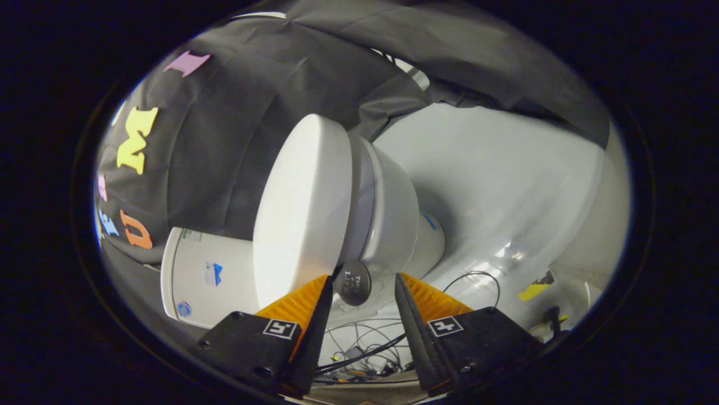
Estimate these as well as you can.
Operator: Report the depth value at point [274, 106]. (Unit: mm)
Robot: 665
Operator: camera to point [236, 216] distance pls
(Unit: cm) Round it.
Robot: 90
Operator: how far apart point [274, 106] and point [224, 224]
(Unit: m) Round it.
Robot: 0.84
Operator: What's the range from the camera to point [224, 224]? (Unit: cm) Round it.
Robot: 87
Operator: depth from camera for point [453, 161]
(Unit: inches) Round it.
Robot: 22
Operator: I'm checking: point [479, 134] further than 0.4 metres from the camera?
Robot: Yes.
